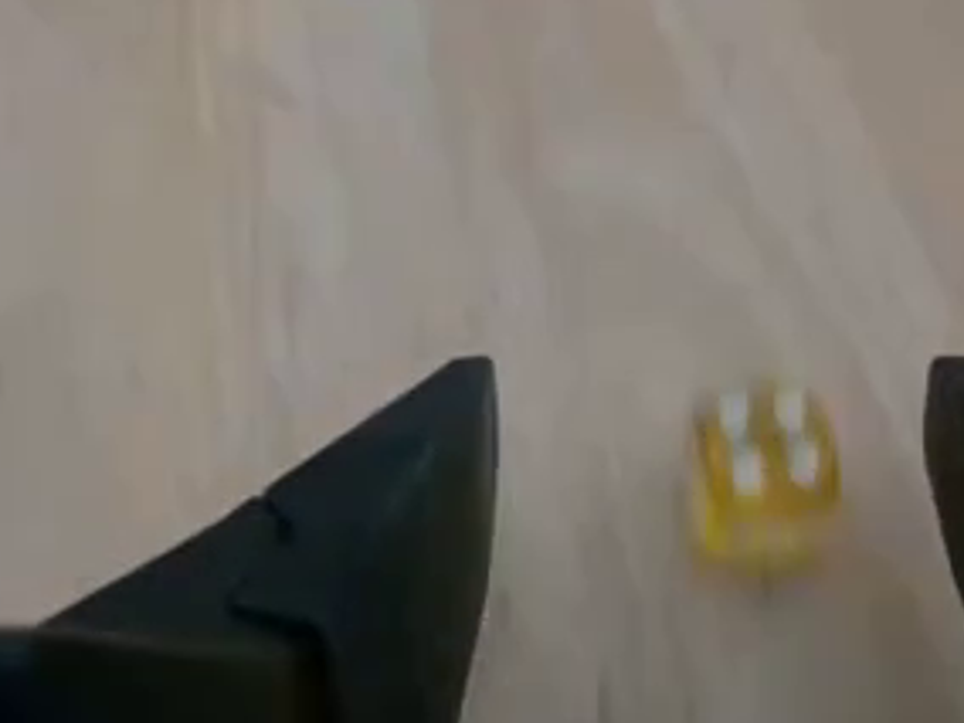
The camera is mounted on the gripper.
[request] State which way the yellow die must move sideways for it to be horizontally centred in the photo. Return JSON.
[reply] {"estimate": "left"}
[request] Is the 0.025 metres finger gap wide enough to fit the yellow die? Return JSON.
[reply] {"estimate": true}
